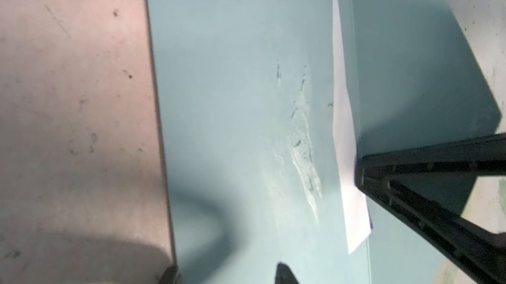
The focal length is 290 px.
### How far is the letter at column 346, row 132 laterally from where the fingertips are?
right by 6.3 centimeters

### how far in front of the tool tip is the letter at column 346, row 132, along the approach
6.6 centimeters

